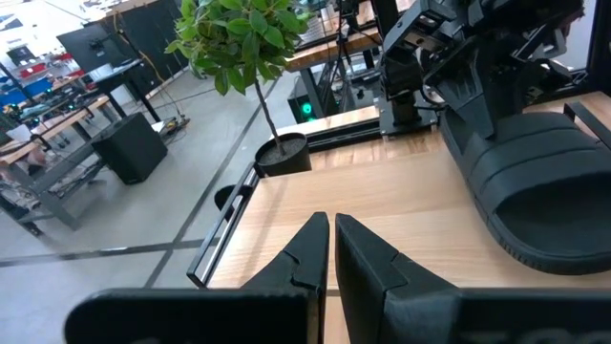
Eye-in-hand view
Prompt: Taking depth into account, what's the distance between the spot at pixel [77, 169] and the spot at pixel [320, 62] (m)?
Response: 3.350 metres

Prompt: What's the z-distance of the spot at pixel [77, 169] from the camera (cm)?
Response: 354.8 centimetres

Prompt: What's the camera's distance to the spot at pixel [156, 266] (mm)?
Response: 2090 millimetres

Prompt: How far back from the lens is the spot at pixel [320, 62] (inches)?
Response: 66.5 inches

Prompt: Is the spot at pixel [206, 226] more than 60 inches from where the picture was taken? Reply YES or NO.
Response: YES

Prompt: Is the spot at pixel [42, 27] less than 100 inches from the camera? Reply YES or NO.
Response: NO

